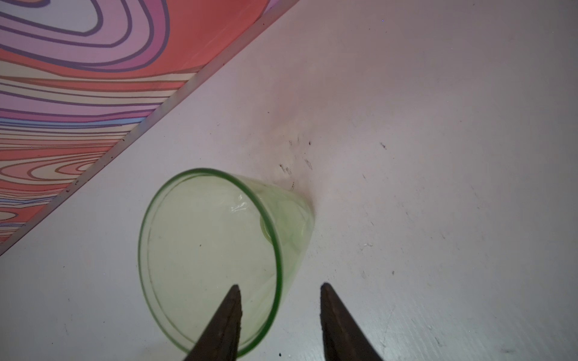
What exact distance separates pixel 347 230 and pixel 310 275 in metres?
0.062

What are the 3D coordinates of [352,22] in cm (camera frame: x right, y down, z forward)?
(7.8, -15.7, 21.6)

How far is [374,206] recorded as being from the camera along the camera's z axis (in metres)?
0.200

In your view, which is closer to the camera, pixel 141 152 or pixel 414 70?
pixel 414 70

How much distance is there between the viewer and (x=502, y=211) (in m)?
0.165

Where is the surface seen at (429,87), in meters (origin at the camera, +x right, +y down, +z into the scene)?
(0.140, -0.081, 0.188)

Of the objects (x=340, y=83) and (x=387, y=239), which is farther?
(x=340, y=83)

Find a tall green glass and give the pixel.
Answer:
[212,249]

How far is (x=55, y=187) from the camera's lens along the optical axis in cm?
41.0

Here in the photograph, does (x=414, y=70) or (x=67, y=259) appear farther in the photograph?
(x=67, y=259)

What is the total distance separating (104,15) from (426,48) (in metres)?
0.323

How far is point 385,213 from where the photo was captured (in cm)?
19.6

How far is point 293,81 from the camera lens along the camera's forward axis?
23.7cm

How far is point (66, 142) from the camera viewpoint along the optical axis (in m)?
0.327

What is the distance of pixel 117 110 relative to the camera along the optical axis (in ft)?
1.032

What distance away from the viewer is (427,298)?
0.595ft

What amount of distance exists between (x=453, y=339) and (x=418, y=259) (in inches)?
2.54

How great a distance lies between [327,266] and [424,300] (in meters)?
0.087
